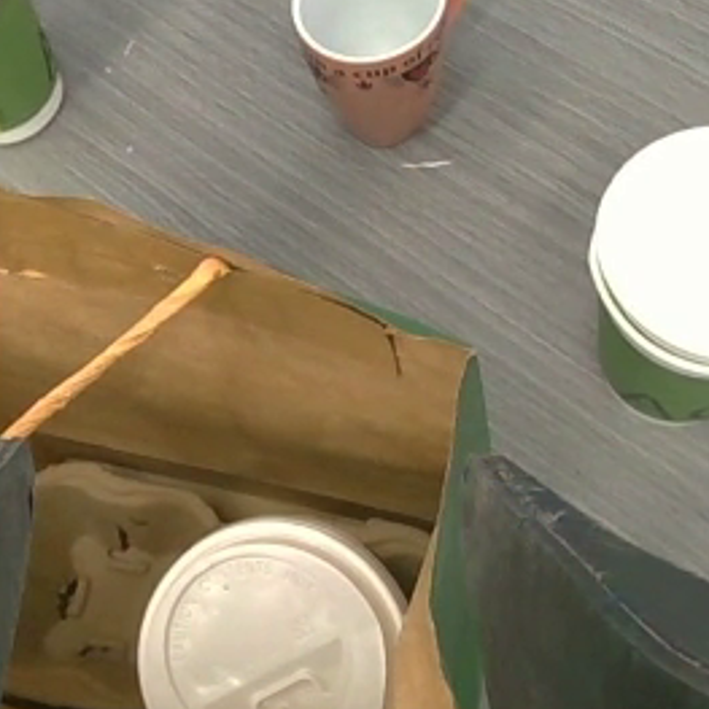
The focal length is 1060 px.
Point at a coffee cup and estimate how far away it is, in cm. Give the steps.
Pixel: (378, 4)
Edge pixels: (292, 5), (444, 52)
Apparent span = √((444 - 292)² + (52 - 5)²) = 159 px
Physical span ≈ 7.1 cm
Depth = focal length × physical span / apparent span = 1060 × 7.1 / 159 = 47.3 cm
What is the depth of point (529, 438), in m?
0.47
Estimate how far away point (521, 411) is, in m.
0.48
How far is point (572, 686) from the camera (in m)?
0.10
